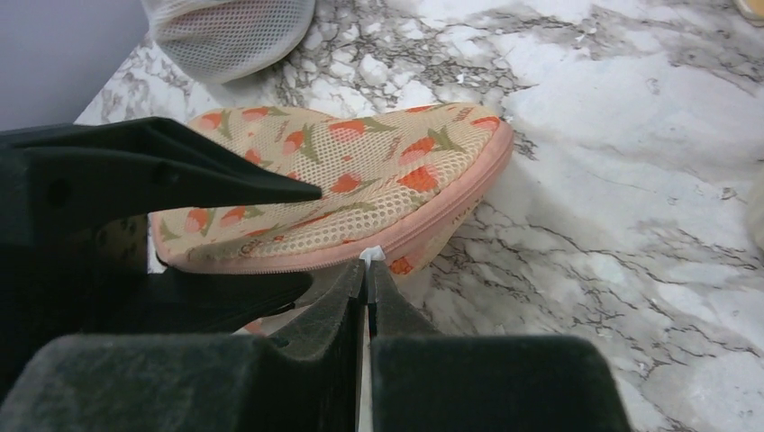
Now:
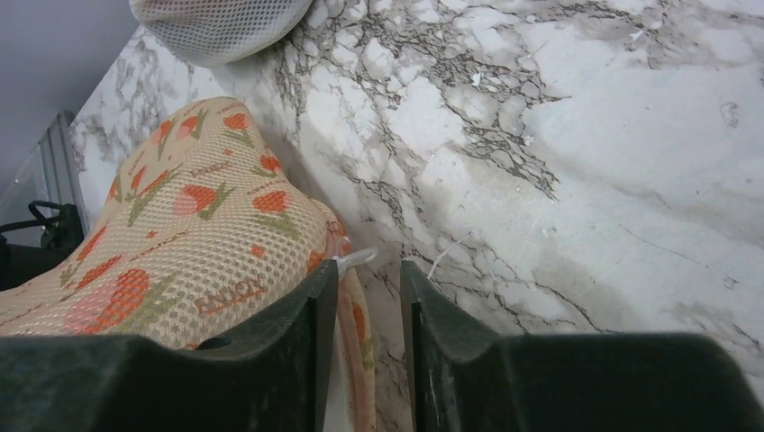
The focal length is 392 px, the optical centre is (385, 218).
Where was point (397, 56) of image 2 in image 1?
[390, 66]
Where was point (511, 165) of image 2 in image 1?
hidden
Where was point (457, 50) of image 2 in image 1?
[442, 58]
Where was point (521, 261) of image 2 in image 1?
[515, 210]
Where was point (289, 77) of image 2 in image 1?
[290, 91]
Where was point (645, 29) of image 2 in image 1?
[585, 33]
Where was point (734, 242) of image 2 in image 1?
[670, 172]
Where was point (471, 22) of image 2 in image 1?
[451, 37]
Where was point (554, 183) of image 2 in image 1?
[533, 148]
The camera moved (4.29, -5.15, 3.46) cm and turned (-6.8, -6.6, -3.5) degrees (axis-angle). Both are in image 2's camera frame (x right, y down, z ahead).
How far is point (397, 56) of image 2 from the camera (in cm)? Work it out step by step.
Same point in image 1: (390, 66)
Lens distortion: small
Without the rotation = (390, 66) rotated by (6.8, 6.6, 3.5) degrees = (448, 10)
Disparity in x = 448 - 397 = 51 px
Pixels from centre = 448 - 385 = 63 px
Depth = (focal length * move right - pixels from centre * move ahead) / disparity = (392 * 4.29 - 63 * 3.46) / 51 = (1681.68 - 217.98) / 51 = 1463.7 / 51 = 28.7 cm
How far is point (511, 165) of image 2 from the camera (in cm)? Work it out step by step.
Same point in image 1: hidden, so can't triangulate
Depth: about 22.1 cm
